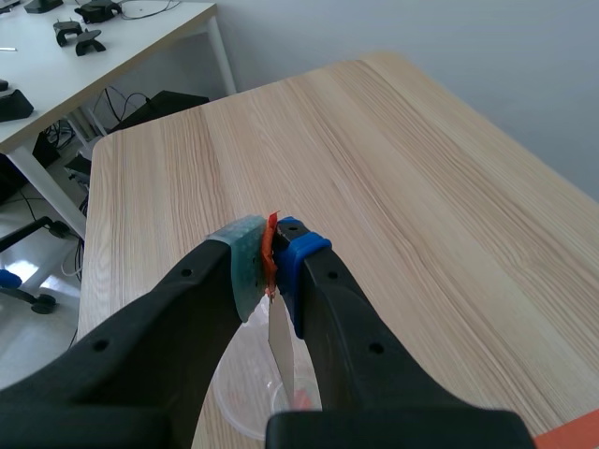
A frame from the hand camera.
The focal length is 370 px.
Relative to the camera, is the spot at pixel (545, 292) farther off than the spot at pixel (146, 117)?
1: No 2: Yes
1

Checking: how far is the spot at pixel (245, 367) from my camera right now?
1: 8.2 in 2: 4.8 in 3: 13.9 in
3

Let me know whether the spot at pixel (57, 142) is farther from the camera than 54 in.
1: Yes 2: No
1

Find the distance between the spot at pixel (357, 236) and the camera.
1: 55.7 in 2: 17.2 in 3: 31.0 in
2

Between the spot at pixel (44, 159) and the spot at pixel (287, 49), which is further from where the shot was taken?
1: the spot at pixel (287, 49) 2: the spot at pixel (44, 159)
2

